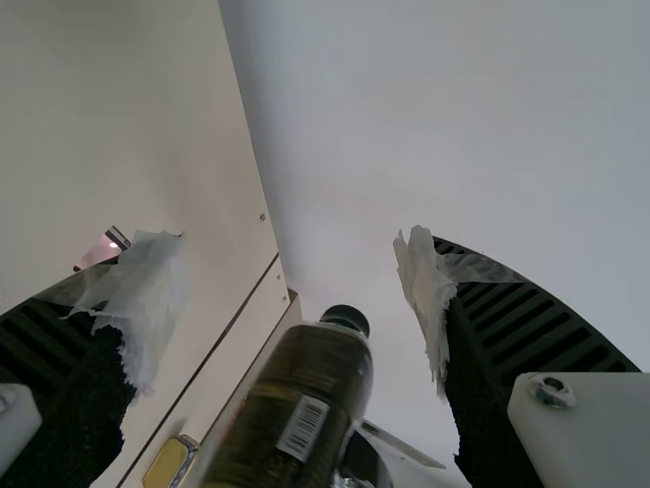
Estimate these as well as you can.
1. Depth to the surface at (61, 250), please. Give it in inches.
13.1 inches.
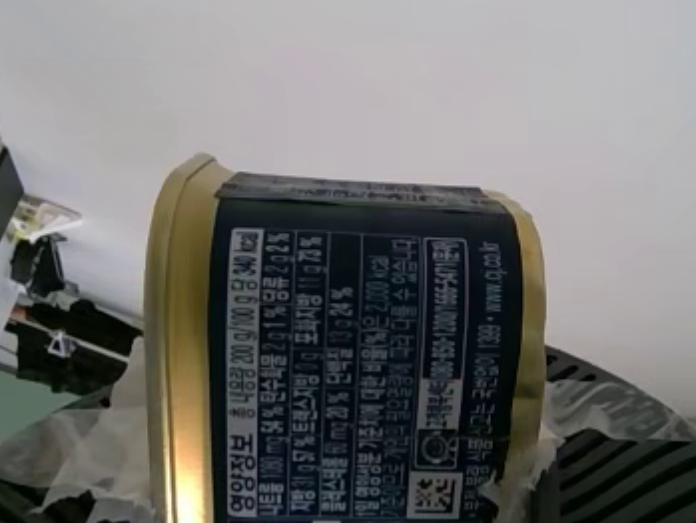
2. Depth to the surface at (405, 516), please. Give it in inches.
3.8 inches.
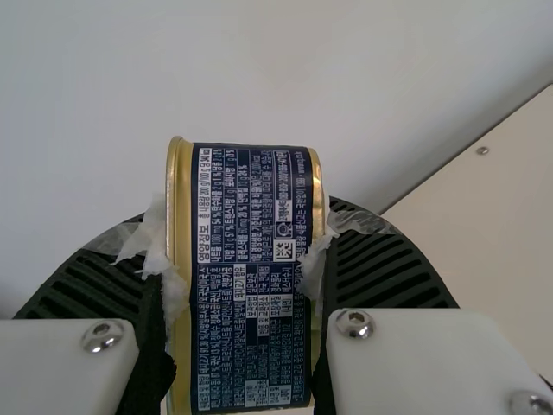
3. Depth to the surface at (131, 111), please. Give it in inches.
12.0 inches.
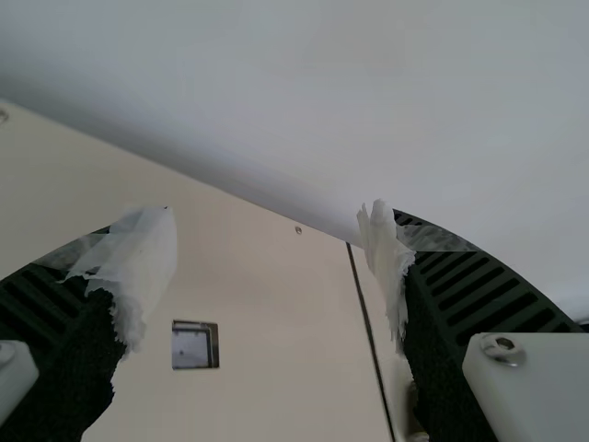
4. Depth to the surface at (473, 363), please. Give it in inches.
2.6 inches.
